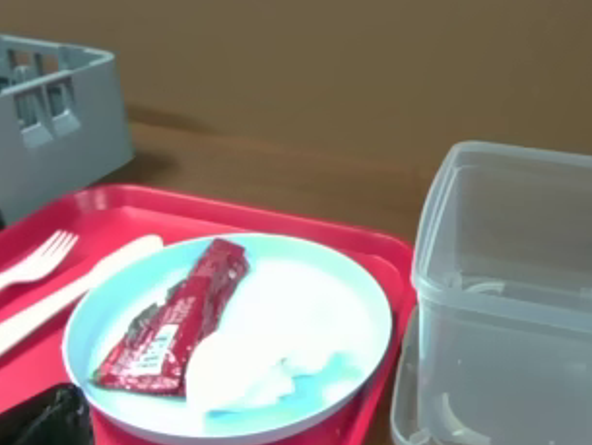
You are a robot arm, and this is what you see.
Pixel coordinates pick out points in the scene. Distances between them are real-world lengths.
Q: distance between the point at [78, 191] and the point at [198, 282]?
17.8 centimeters

When you look at this photo, can you tell me which of the two, the point at [497, 6] or the point at [284, 331], is positioned farther away from the camera that took it?
the point at [497, 6]

In this photo, does the point at [558, 208] lie less than 80 centimeters from the point the shot was taken from?
yes

How far off is the point at [264, 96] from the point at [284, 331]?
33.8 centimeters

Where along the depth axis is the point at [78, 191], counting from the camera?
53.6 centimeters

What's the camera depth reading for the point at [505, 26]?
53.6 centimeters

What's farther from the viewpoint: the point at [198, 282] or the point at [264, 96]?
the point at [264, 96]

How far would I have to move to get from the point at [497, 6] to the point at [505, 26] in a straight line?
1.9 centimeters

